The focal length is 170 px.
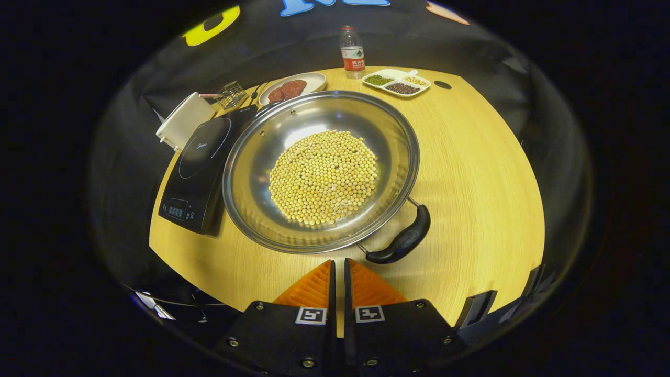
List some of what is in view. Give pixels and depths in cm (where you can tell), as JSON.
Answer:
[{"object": "wide steel pot", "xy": [256, 178], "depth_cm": 24.6}, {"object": "white toaster", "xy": [183, 120]}, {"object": "wooden table", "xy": [471, 173], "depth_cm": 21.0}, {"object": "small wire basket", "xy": [230, 94]}, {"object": "water bottle", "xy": [352, 52]}, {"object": "black induction cooktop", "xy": [201, 157], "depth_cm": 28.4}]

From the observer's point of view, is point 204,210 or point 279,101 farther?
point 279,101

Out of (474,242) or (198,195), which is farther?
(198,195)

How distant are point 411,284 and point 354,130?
10.77 inches

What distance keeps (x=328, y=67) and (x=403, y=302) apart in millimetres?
705

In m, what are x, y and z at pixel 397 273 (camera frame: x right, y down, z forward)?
(0.078, 0.117, 0.181)

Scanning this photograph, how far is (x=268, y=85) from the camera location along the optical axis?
0.487m

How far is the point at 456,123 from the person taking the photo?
0.256 meters

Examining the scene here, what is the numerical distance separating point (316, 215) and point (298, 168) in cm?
9.1

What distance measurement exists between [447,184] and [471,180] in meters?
0.052

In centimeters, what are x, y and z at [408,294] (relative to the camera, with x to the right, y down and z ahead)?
(9.4, 15.0, 16.3)

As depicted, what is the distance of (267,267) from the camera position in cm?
21.7

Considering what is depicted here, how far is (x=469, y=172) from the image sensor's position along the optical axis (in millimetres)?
211

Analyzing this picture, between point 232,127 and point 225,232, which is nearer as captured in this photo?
point 225,232

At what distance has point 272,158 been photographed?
10.62 inches

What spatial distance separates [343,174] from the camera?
237 millimetres

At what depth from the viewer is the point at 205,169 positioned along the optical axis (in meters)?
0.264

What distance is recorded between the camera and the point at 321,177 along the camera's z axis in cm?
24.2
